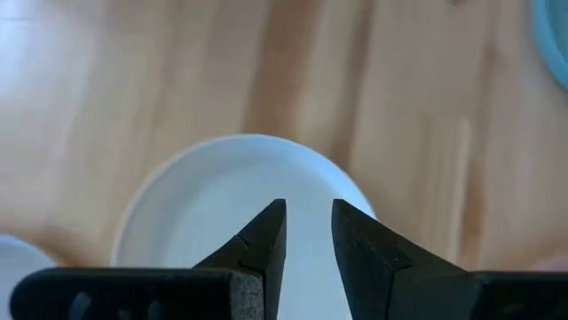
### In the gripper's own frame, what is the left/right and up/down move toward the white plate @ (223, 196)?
The gripper should go 5.8 centimetres to the left and 4.3 centimetres down.

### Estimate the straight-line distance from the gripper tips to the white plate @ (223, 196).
Distance is 12.3 centimetres.

